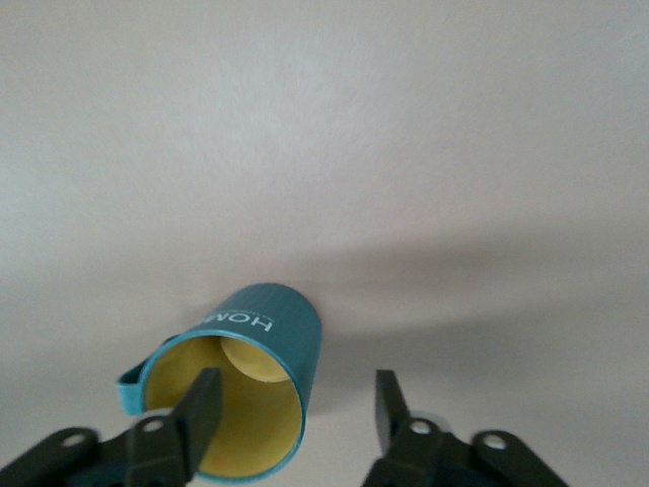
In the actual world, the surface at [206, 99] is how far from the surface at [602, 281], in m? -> 0.282 meters
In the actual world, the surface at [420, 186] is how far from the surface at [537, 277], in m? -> 0.097 meters
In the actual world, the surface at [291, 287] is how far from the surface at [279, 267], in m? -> 0.016 meters
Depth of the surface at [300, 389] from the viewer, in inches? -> 7.3 inches
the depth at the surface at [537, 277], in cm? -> 25.3 centimeters
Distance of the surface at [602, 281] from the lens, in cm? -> 24.9 centimeters
